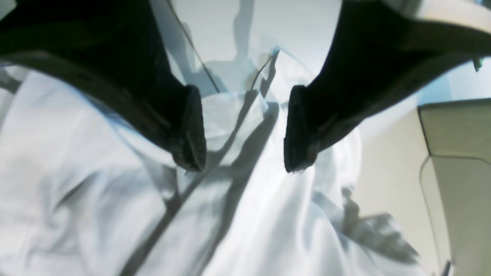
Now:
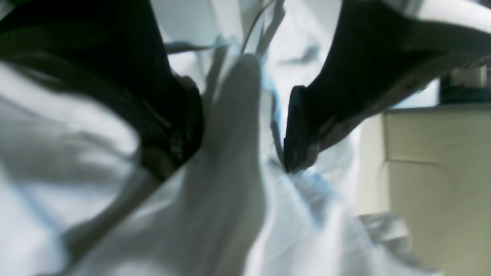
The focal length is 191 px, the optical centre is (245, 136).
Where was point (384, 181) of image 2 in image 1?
[428, 178]
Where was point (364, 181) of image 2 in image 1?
[394, 183]
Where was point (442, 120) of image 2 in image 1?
[477, 114]
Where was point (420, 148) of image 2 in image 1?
[461, 142]
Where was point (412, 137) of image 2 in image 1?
[451, 132]
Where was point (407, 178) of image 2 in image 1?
[453, 173]
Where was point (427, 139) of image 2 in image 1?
[466, 133]
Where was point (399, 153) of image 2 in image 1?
[442, 149]
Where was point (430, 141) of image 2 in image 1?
[469, 135]
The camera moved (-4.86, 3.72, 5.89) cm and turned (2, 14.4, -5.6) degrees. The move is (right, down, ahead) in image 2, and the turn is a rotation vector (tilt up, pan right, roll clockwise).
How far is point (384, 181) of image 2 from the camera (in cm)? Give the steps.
Same point in image 1: (428, 178)
Lens distortion: too large to triangulate
Depth by eye ~ 43.8 cm
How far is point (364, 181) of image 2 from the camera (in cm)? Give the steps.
Same point in image 1: (394, 183)
Lens distortion: too large to triangulate
Depth by eye ~ 34.0 cm
